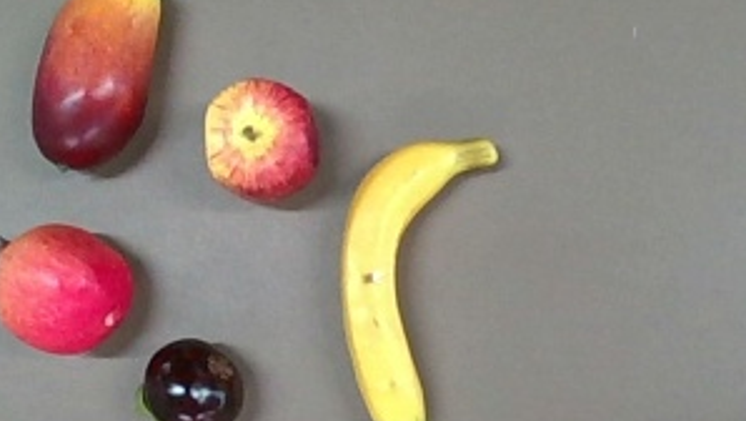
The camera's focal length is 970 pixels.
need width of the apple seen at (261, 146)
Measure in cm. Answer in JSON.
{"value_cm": 6.3}

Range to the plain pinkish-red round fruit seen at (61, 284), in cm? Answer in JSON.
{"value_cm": 55.8}

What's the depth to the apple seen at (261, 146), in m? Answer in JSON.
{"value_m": 0.552}

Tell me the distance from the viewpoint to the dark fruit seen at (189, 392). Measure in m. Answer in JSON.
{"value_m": 0.573}

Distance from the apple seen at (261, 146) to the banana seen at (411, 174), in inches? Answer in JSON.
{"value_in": 3.6}

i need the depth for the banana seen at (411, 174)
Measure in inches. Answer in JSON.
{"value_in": 22.8}

